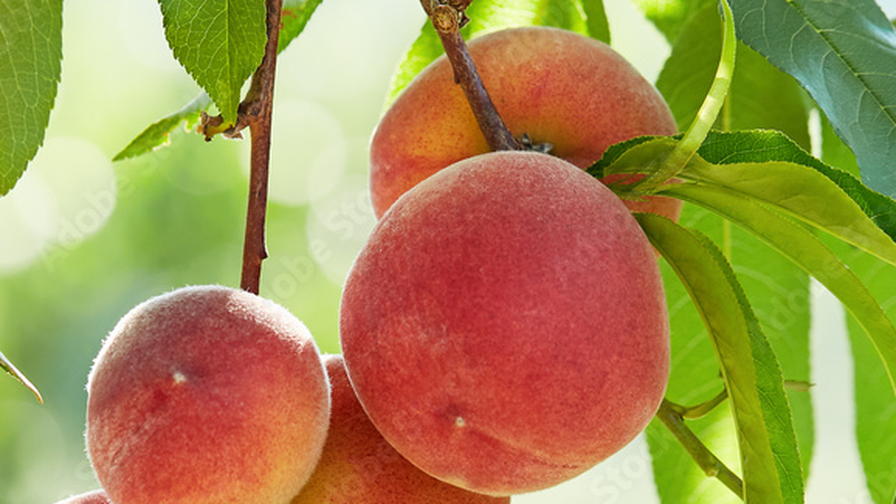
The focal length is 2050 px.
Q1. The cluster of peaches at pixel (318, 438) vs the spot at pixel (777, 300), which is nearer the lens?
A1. cluster of peaches at pixel (318, 438)

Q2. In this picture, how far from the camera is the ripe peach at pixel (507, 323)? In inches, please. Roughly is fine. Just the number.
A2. 15

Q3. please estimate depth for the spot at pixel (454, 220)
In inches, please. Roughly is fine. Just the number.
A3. 16

